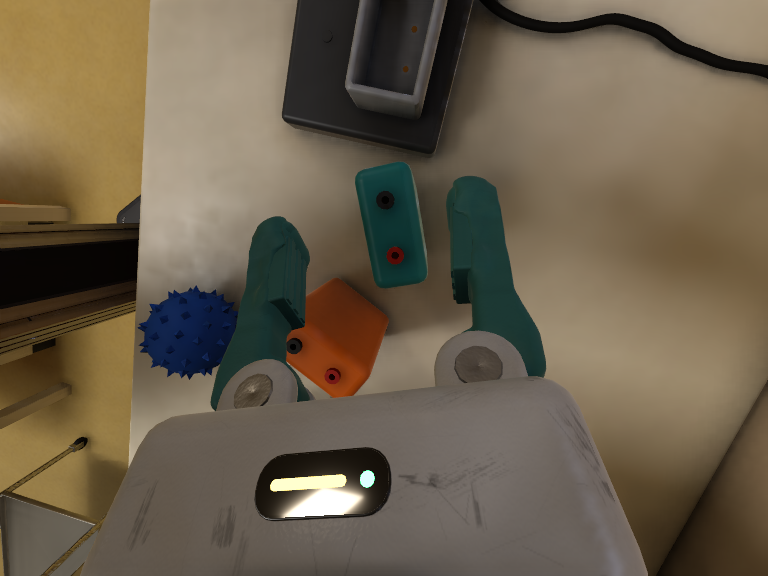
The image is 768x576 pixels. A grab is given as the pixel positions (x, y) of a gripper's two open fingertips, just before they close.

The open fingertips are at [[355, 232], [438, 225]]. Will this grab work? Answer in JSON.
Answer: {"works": true}

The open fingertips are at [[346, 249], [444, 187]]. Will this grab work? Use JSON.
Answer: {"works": true}

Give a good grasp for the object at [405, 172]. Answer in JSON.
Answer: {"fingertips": [[353, 234], [439, 217]]}

